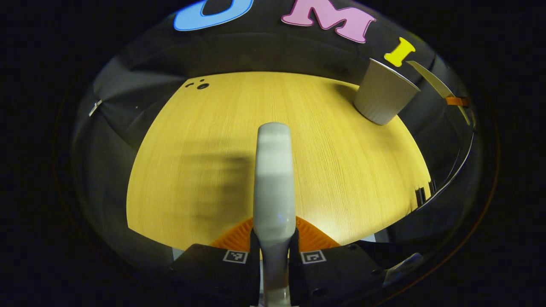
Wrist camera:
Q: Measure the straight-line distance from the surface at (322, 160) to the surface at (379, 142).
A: 25.8 cm.
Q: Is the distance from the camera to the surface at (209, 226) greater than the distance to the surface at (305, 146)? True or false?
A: False.
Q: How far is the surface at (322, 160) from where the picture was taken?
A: 30.6 cm.
